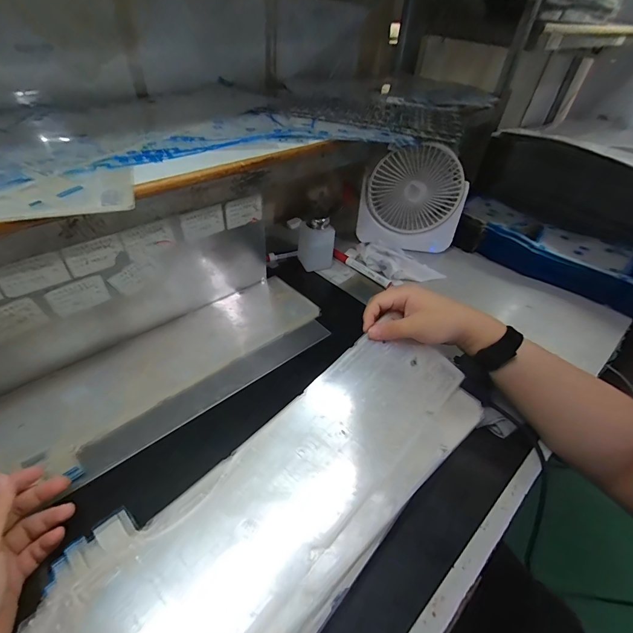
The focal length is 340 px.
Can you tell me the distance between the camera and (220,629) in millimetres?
249

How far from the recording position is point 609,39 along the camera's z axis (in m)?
1.021

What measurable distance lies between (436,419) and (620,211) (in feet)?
2.117

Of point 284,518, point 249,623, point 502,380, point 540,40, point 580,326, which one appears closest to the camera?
point 249,623

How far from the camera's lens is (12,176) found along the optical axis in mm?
274

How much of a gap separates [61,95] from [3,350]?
326mm

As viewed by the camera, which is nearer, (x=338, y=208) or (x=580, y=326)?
(x=580, y=326)

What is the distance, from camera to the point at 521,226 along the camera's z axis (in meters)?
0.723

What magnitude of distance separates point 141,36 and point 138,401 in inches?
19.59

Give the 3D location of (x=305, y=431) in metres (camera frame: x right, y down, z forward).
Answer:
(-0.011, 0.122, 0.365)

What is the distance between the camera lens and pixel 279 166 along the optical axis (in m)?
0.381

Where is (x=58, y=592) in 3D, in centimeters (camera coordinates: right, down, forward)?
(-19.7, 21.1, 26.2)

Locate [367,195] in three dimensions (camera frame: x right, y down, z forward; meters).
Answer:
(0.099, -0.234, 0.667)

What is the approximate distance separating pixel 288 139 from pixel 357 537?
41.3 cm

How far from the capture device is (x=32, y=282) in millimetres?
370

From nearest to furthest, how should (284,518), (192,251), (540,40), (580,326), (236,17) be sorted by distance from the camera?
(284,518) < (192,251) < (236,17) < (580,326) < (540,40)

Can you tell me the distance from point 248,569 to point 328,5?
2.682 feet

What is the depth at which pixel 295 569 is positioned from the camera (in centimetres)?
28.0

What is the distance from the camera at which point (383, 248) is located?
26.00 inches

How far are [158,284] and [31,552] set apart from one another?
306mm

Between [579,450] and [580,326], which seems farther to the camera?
[580,326]

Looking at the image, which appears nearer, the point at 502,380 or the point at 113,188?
the point at 113,188

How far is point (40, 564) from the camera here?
29.3 centimetres
